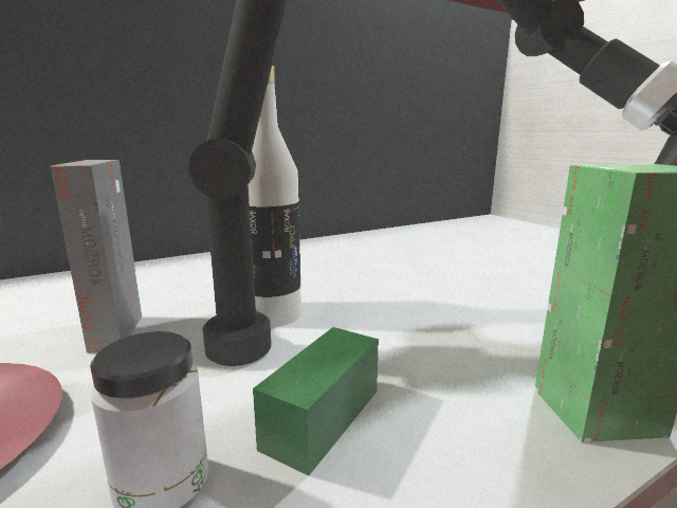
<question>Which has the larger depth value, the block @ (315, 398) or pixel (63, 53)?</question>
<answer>pixel (63, 53)</answer>
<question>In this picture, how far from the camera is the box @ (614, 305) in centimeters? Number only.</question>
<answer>28.4</answer>
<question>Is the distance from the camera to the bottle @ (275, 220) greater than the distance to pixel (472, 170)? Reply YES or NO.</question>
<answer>NO</answer>
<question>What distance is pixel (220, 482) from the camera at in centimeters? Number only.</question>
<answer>28.1</answer>
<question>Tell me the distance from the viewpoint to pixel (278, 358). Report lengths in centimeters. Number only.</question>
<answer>43.5</answer>
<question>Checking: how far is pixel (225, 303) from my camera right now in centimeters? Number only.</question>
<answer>41.3</answer>
